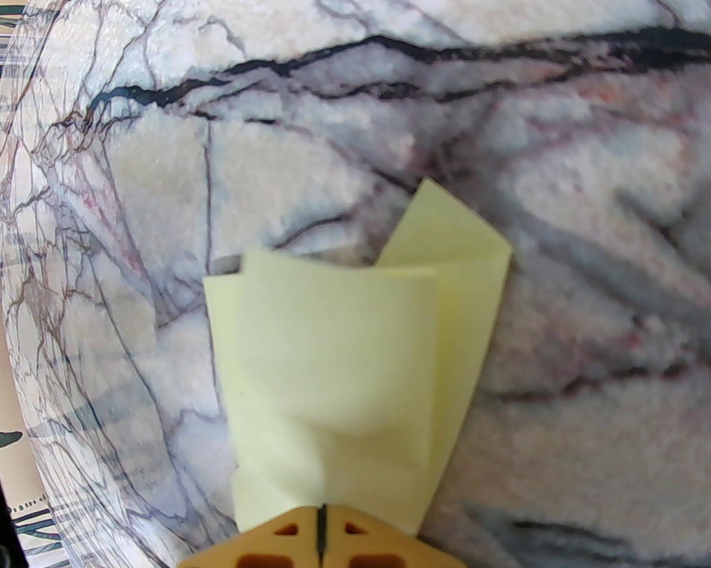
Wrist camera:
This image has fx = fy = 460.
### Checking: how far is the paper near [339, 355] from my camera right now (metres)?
0.085 m

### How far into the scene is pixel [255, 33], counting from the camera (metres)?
0.091 m

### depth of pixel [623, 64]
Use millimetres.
48 mm

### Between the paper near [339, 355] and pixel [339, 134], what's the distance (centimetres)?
4.1 cm

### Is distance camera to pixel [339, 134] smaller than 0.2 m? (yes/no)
Yes

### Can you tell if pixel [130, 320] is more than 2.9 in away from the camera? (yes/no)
Yes

